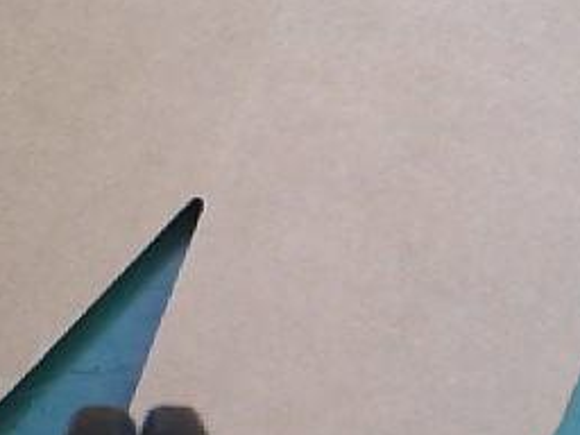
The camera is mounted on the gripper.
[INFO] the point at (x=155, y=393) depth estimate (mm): 256
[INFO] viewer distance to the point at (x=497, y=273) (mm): 289
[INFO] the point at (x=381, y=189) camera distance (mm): 297
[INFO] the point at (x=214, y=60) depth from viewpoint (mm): 312
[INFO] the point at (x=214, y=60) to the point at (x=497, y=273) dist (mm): 95
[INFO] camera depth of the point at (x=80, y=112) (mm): 296
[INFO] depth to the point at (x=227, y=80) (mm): 309
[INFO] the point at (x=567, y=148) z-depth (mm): 313
